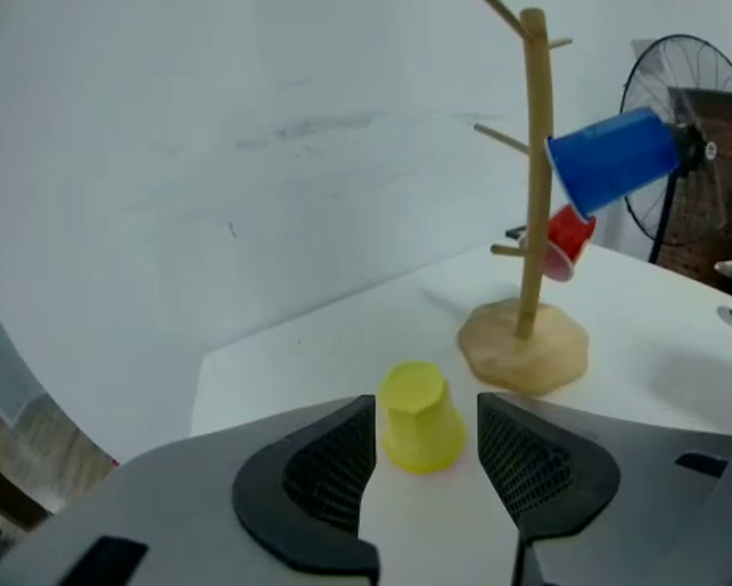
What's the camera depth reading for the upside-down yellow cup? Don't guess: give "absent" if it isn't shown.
about 14.4 centimetres

